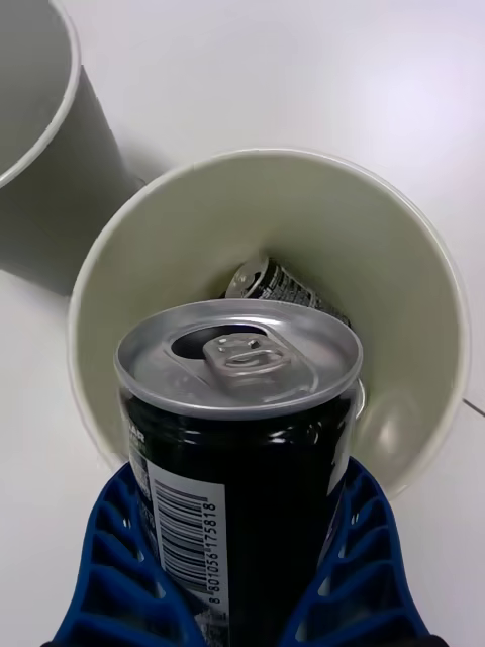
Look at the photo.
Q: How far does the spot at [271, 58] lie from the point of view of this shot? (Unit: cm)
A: 52.4 cm
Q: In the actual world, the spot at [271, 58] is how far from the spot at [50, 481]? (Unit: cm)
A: 58.6 cm
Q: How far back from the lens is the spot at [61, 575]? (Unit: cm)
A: 39.0 cm
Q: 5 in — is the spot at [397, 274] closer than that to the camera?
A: no
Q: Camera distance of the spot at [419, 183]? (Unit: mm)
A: 466 mm
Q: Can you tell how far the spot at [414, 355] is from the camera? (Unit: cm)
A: 25.2 cm
